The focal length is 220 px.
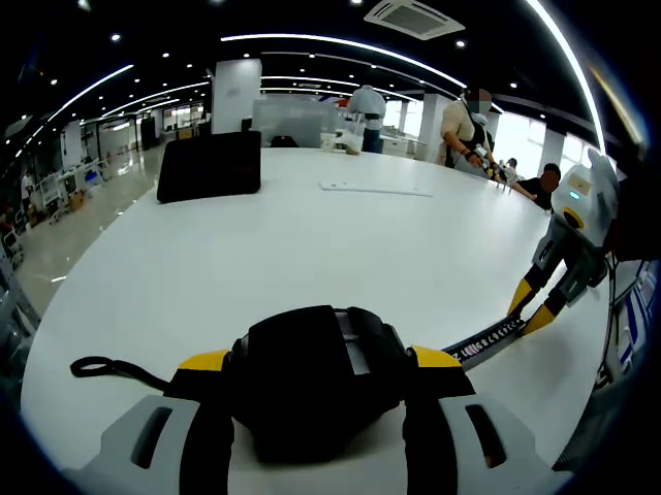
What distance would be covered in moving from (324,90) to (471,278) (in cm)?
657.7

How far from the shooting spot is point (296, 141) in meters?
1.048

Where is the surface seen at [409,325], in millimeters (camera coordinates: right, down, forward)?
(78, 69, 186)

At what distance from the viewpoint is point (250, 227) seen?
299 millimetres

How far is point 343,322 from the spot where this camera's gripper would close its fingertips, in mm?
50

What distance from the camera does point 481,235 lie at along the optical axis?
0.367 metres

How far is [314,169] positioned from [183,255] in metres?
0.464

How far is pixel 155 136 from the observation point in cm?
380.3

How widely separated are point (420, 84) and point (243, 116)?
4.519m

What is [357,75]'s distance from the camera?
4380 millimetres

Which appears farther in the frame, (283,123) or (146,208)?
(283,123)

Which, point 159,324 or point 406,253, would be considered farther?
point 406,253

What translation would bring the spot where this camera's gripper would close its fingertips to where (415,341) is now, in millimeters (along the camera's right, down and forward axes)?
(76, 21, 55)

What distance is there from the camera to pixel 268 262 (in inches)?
9.33

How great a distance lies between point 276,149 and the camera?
2.943 feet

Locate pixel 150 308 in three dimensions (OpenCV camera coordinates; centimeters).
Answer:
(-17.1, 5.6, 15.7)

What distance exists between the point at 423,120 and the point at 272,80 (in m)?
4.289

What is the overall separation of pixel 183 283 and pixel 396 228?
1.011 ft

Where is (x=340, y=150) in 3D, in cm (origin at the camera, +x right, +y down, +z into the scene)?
(6.5, -45.4, 90.2)

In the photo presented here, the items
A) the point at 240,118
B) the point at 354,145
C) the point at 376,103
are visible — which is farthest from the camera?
the point at 240,118

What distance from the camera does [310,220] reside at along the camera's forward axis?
1.091 ft

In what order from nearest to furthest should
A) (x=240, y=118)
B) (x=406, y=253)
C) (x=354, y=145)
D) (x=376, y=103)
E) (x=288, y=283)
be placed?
(x=288, y=283) → (x=406, y=253) → (x=354, y=145) → (x=376, y=103) → (x=240, y=118)

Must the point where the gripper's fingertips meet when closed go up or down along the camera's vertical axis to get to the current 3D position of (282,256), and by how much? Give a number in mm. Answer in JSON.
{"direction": "up", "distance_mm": 53}

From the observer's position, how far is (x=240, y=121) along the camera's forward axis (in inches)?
148.47

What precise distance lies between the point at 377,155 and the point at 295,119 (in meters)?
0.473

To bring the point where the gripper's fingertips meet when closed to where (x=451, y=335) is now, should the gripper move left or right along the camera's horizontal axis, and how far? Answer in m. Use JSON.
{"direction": "right", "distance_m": 0.120}

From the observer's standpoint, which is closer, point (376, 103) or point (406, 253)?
point (406, 253)
